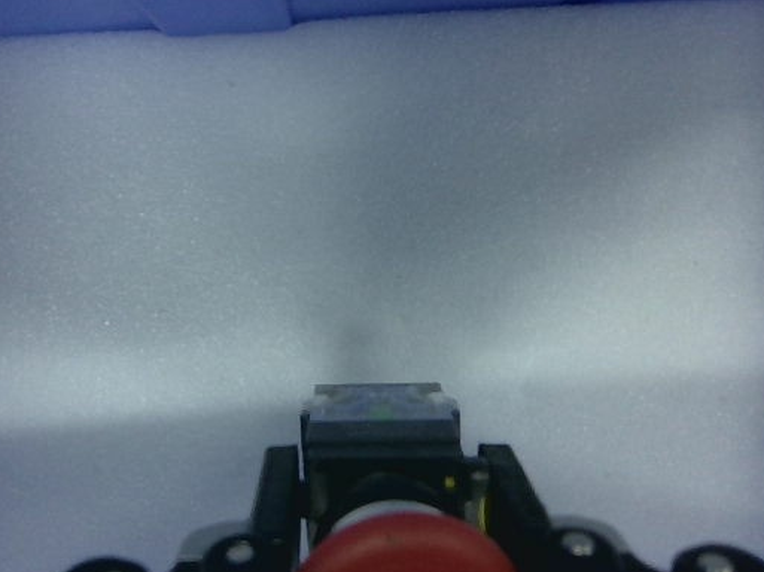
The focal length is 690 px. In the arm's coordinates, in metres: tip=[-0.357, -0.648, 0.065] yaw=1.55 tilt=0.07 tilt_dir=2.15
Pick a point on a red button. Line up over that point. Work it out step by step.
Red button: pixel (408, 553)
Spot straight below the gripper: (370, 430)
Error right in the image ≈ -0.003 m
Error up in the image ≈ 0.013 m (measured parallel to the ground, though from here the point appears below the landing spot)
Image right, in the arm's axes = (cos(yaw), sin(yaw)) = (cos(1.55), sin(1.55)) = (0.021, 1.000)
Image up, in the arm's axes = (-sin(yaw), cos(yaw)) = (-1.000, 0.021)
Move = error right · image right + error up · image up = -0.003 · (0.021, 1.000) + 0.013 · (-1.000, 0.021) = (-0.013, -0.003) m
Goal = tip + move = (-0.357, -0.648) + (-0.013, -0.003) = (-0.370, -0.651) m
Length of the move = √((-0.013)² + (-0.003)²) = 0.013 m
Lined up before the move (within 0.02 m)? 0.013 < 0.02, so yes
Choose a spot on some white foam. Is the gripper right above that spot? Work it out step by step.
White foam: pixel (133, 237)
Spot straight below the gripper: (370, 430)
Error right in the image ≈ -0.063 m
Error up in the image ≈ 0.057 m
Image right, in the arm's axes = (cos(yaw), sin(yaw)) = (cos(1.55), sin(1.55)) = (0.021, 1.000)
Image up, in the arm's axes = (-sin(yaw), cos(yaw)) = (-1.000, 0.021)
Move = error right · image right + error up · image up = -0.063 · (0.021, 1.000) + 0.057 · (-1.000, 0.021) = (-0.058, -0.062) m
Goal = tip + move = (-0.357, -0.648) + (-0.058, -0.062) = (-0.415, -0.710) m
Length of the move = √((-0.058)² + (-0.062)²) = 0.085 m
Lined up (within 0.02 m)? 0.085 ≥ 0.02, so no
